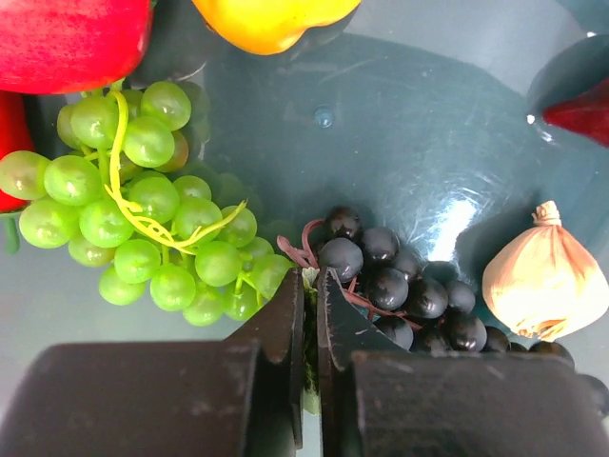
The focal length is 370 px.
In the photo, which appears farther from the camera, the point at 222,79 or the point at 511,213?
the point at 511,213

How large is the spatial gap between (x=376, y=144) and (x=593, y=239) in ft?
0.393

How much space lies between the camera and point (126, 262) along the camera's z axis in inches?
5.69

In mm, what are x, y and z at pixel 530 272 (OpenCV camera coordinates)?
(92, 18, 154)

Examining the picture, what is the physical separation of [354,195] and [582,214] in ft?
0.364

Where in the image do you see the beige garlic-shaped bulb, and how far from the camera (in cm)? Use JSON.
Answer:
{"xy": [544, 286], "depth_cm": 14.9}

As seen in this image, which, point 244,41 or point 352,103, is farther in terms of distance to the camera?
point 352,103

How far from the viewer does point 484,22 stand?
0.487 ft

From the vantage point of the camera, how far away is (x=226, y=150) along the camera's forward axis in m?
0.166

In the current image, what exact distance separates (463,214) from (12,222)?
0.666 feet

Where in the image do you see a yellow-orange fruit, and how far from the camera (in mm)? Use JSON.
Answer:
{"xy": [271, 19], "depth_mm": 110}

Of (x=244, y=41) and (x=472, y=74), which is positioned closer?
(x=244, y=41)

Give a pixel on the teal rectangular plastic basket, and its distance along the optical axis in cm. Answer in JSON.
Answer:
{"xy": [428, 144], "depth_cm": 16.5}

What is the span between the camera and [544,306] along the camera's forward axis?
15.0 centimetres

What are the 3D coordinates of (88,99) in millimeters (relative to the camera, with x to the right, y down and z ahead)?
(-78, -46, 129)

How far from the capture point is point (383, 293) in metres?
0.156

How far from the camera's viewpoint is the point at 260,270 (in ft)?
0.522

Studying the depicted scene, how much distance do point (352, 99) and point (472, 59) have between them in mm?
52

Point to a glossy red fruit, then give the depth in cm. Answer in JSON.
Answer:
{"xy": [67, 38], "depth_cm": 9.7}

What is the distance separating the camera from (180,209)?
0.145m

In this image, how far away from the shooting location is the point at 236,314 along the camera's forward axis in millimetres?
168
